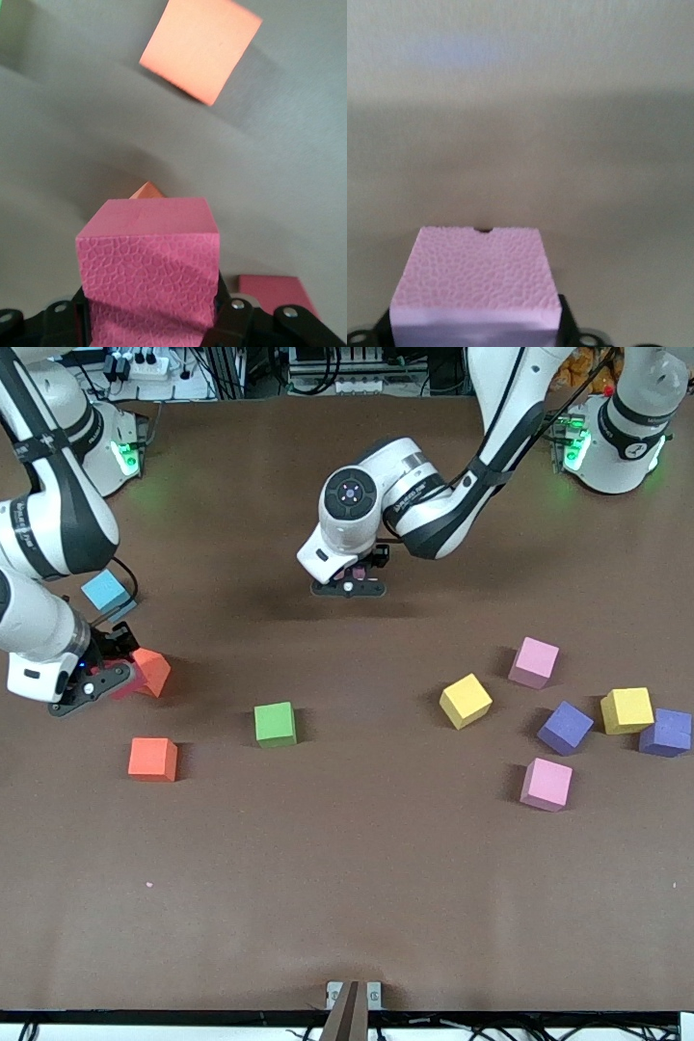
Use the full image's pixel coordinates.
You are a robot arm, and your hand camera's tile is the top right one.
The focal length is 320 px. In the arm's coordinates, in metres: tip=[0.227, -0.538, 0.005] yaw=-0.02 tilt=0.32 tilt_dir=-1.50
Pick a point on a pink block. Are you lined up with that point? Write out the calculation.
Pink block: at (474, 280)
Spot straight below the gripper: (482, 298)
Gap right in the image: about -0.001 m
Gap up in the image: about 0.045 m
Image right, in the arm's axes = (cos(yaw), sin(yaw)) = (cos(-0.02), sin(-0.02)) = (1.000, -0.020)
Image up, in the arm's axes = (-sin(yaw), cos(yaw)) = (0.020, 1.000)
Move = gap right * image right + gap up * image up = -0.001 * (1.000, -0.020) + 0.045 * (0.020, 1.000) = (0.000, 0.045) m
Goal = tip + move = (0.227, -0.538) + (0.000, 0.045) = (0.227, -0.493) m
Distance to move = sqrt(0.000^2 + 0.045^2) = 0.045 m
Lined up (within 0.02 m)? 0.045 >= 0.02, so no
